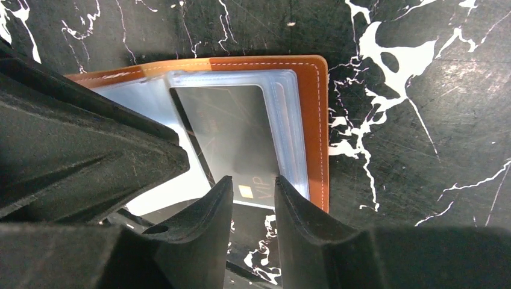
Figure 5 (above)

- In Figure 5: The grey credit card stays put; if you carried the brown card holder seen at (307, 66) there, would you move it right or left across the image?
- left
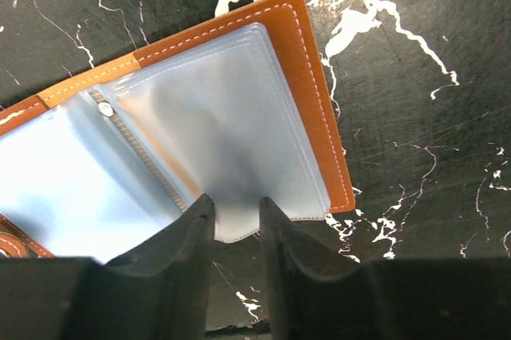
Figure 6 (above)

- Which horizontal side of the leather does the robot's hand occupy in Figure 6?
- left
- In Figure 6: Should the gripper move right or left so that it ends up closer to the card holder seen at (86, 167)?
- left
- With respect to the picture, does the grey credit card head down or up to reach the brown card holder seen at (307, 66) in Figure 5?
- up
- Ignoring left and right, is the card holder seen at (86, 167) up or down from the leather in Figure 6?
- down
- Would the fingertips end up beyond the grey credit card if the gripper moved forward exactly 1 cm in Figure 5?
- no
